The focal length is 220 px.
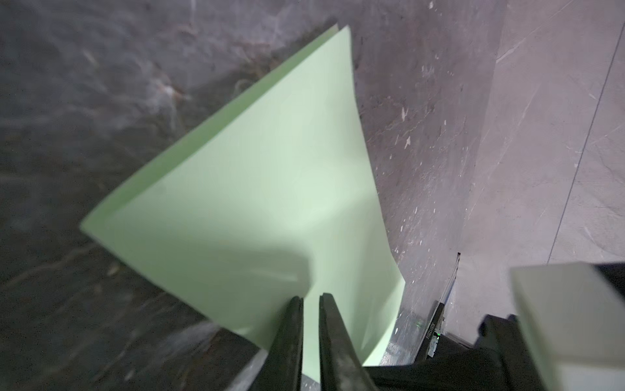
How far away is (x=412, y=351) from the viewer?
35.2 cm

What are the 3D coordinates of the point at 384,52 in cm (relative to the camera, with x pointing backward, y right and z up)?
(-11.8, 3.9, 6.7)

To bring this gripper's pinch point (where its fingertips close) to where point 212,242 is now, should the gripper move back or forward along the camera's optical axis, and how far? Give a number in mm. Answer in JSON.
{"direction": "back", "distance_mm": 31}

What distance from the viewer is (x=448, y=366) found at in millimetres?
114

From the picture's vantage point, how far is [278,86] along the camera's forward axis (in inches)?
2.80

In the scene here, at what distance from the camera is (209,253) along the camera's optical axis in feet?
0.208

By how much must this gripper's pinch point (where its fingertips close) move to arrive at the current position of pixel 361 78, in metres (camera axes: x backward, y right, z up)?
(-0.012, 0.025, 0.099)

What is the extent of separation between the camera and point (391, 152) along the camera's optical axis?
14.8cm

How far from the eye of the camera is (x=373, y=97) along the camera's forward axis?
0.386 ft

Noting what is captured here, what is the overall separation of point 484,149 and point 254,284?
702mm

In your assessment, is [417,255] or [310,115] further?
[417,255]

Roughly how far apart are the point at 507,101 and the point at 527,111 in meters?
0.044

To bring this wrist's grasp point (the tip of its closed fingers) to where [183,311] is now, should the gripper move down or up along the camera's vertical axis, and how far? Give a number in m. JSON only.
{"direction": "up", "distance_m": 0.018}

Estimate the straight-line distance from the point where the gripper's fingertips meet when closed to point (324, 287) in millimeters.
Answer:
19

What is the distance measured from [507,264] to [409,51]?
0.714 meters

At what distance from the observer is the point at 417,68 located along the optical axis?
0.156 meters

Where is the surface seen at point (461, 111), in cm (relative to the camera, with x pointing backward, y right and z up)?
(-30.1, 20.7, 9.4)

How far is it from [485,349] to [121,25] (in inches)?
7.24

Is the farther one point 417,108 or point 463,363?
point 417,108

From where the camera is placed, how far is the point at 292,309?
8.7 centimetres

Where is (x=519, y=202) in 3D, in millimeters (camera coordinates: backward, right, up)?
(-553, 527, -40)

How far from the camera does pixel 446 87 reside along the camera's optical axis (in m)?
0.222

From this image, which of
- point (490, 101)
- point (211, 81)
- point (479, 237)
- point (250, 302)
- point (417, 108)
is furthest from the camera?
point (479, 237)

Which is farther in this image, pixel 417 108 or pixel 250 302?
pixel 417 108

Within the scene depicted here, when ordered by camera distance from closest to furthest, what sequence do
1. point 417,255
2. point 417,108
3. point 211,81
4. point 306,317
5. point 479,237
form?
1. point 211,81
2. point 306,317
3. point 417,108
4. point 417,255
5. point 479,237

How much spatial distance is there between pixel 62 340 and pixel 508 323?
0.185 metres

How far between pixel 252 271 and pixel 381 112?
105mm
